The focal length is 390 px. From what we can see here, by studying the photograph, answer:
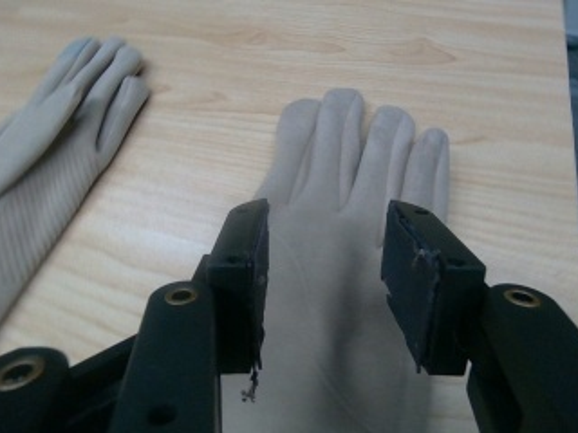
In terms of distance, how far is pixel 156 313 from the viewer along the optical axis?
0.064 metres

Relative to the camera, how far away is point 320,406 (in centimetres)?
11.4

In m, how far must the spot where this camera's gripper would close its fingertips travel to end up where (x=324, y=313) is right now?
0.035

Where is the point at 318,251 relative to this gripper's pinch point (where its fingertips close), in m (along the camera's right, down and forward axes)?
(0.003, 0.008, 0.044)

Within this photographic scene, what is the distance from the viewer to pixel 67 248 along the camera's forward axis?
0.185 meters

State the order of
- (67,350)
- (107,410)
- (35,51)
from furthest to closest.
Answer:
(35,51), (67,350), (107,410)

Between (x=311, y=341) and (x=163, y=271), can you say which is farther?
(x=163, y=271)

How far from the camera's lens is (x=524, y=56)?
0.231 meters

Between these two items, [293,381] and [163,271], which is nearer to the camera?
[293,381]

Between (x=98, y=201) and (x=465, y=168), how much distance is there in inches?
7.21

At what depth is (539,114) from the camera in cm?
20.6

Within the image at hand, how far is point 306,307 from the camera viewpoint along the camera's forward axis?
0.457ft

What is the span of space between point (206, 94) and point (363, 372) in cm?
18.3

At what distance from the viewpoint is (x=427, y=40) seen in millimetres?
246

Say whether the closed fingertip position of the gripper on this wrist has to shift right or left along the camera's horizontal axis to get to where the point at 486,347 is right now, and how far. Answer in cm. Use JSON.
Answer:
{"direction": "right", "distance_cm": 2.4}

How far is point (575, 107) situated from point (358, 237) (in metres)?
1.154

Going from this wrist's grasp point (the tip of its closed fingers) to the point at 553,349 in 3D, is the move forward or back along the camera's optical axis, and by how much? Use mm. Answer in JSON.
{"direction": "back", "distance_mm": 56}

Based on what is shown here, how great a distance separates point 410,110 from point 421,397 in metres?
0.150

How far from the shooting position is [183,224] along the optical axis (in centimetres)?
18.6

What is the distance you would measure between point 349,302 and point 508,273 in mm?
74

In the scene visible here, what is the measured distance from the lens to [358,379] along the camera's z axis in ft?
0.383

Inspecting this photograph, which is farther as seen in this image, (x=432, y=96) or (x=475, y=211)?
(x=432, y=96)

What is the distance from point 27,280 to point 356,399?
15.4 centimetres

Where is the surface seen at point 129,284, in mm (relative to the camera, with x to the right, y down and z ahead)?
(-70, 30, 172)

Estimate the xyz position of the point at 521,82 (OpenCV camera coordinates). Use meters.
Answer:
(0.131, -0.076, 0.220)

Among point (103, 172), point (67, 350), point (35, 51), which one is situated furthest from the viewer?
point (35, 51)

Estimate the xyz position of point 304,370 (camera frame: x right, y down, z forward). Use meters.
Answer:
(0.005, 0.048, 0.122)
